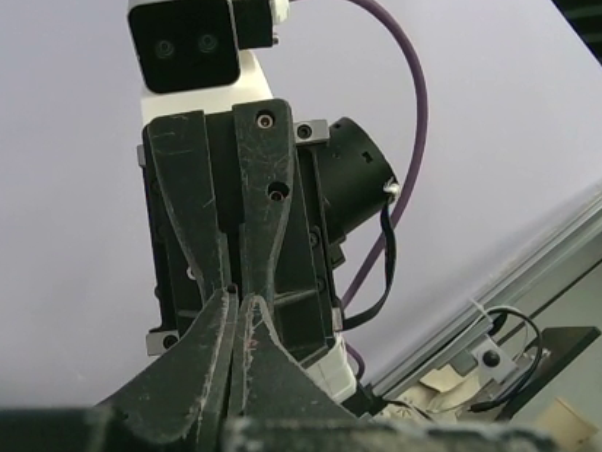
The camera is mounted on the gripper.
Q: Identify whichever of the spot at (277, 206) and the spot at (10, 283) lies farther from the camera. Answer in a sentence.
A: Comparing the spot at (10, 283) and the spot at (277, 206), the more distant object is the spot at (10, 283).
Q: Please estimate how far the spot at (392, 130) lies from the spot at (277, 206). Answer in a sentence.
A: A straight line from the spot at (392, 130) to the spot at (277, 206) would be 597 millimeters long.
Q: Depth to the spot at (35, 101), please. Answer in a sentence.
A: Seen from the camera, the spot at (35, 101) lies at a depth of 710 millimeters.
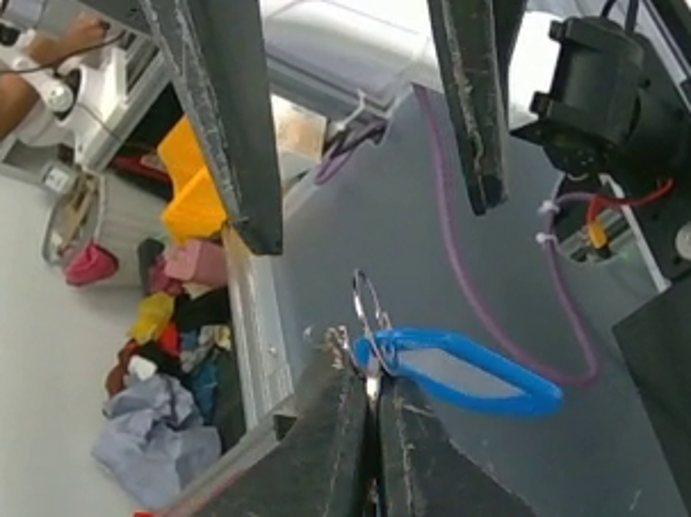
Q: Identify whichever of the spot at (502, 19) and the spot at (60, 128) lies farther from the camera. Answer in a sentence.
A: Comparing the spot at (60, 128) and the spot at (502, 19), the more distant object is the spot at (60, 128).
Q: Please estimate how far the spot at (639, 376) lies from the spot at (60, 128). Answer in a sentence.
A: A straight line from the spot at (639, 376) to the spot at (60, 128) would be 1287 millimeters long.
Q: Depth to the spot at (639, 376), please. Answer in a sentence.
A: Seen from the camera, the spot at (639, 376) lies at a depth of 608 millimeters.
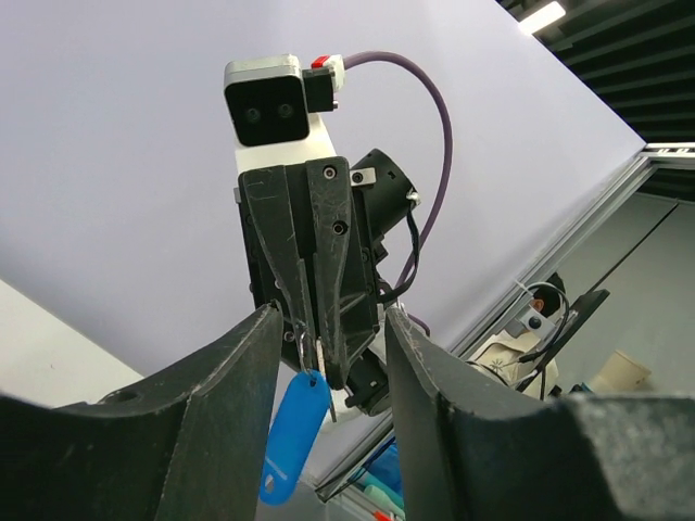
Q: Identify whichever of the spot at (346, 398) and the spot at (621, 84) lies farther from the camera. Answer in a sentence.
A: Comparing the spot at (621, 84) and the spot at (346, 398), the more distant object is the spot at (621, 84).
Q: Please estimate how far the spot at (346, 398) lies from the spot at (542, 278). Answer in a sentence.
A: A straight line from the spot at (346, 398) to the spot at (542, 278) would be 446 millimeters long.
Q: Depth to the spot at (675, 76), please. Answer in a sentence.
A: Seen from the camera, the spot at (675, 76) lies at a depth of 2437 millimeters.
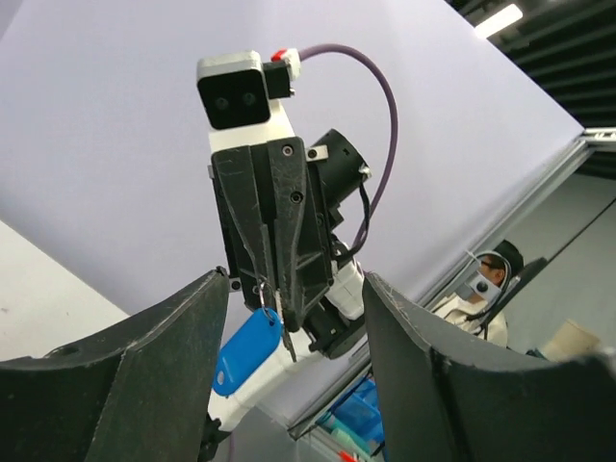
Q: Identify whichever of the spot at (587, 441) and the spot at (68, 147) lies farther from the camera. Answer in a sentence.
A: Comparing the spot at (68, 147) and the spot at (587, 441), the more distant object is the spot at (68, 147).
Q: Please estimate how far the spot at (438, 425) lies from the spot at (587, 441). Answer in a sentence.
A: A straight line from the spot at (438, 425) to the spot at (587, 441) would be 32 millimeters long.
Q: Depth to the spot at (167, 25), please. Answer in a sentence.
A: Seen from the camera, the spot at (167, 25) lies at a depth of 749 millimeters.
